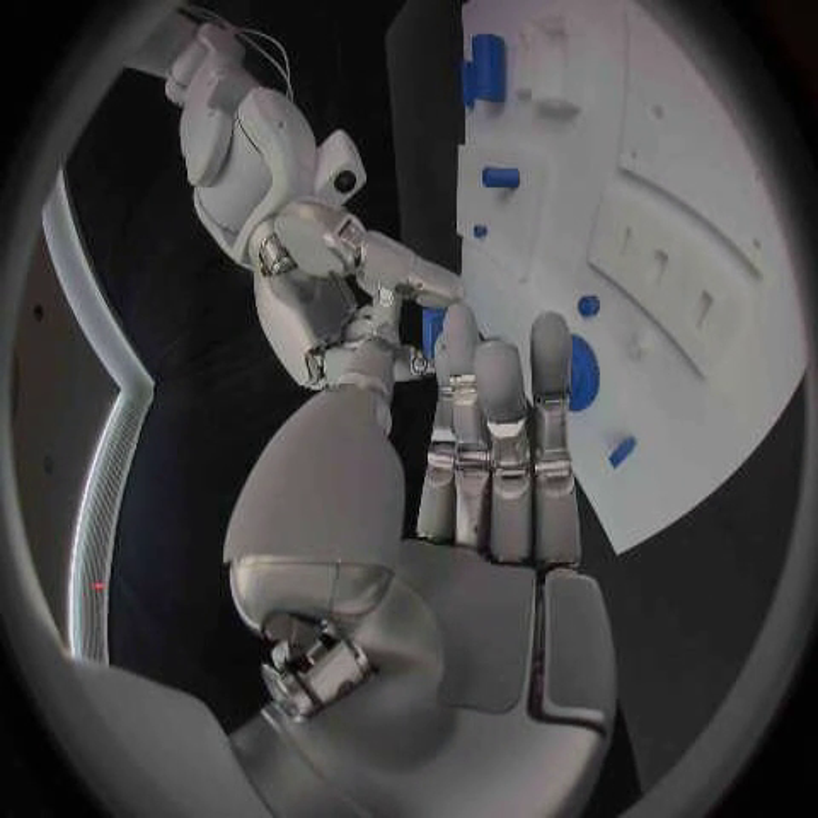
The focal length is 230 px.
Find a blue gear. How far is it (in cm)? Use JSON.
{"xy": [580, 372], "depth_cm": 17.1}
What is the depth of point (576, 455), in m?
0.213
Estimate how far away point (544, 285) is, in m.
0.192
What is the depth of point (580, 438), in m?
0.202
